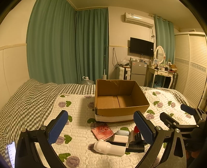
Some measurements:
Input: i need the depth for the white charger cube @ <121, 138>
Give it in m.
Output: ~0.227 m
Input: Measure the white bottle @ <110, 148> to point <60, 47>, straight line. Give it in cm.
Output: ~169.4 cm
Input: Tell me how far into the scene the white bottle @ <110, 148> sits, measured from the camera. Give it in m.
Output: ~0.187 m
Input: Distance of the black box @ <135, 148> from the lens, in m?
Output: ~0.192 m
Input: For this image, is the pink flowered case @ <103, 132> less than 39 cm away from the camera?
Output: yep
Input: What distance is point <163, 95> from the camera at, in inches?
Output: ~16.4 in
